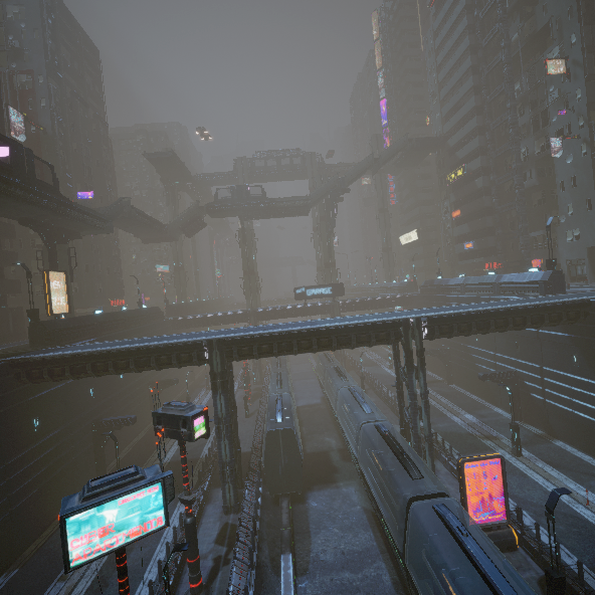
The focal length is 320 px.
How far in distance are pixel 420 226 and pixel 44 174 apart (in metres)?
68.6

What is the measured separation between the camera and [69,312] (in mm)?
29064

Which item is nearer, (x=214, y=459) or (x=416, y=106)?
(x=214, y=459)

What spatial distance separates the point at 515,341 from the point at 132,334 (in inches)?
1597

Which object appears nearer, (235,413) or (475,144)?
(235,413)

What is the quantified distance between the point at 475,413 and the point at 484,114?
43.0 m

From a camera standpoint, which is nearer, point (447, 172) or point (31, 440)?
point (31, 440)

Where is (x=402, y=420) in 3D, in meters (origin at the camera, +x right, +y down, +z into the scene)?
(8.17, 9.54, 25.22)

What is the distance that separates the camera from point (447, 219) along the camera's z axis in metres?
60.2

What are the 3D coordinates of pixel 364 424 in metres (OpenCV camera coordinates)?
(4.67, 8.84, 22.67)

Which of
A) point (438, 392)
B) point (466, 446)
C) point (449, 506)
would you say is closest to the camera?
point (449, 506)

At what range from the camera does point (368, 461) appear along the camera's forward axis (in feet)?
74.3

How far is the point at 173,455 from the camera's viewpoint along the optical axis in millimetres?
31155

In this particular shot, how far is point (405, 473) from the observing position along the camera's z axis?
1899 cm

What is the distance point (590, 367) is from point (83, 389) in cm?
4021

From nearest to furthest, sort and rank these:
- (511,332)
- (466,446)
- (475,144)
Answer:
1. (466,446)
2. (511,332)
3. (475,144)

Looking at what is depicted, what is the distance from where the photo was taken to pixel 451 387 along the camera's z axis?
42008mm

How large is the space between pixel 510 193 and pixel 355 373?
3543 centimetres

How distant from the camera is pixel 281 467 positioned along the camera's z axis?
23606mm

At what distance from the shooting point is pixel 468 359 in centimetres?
3877

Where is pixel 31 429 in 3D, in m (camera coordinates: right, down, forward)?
(-17.95, 8.89, 22.08)

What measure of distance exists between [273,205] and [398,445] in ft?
149

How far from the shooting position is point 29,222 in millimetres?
27985
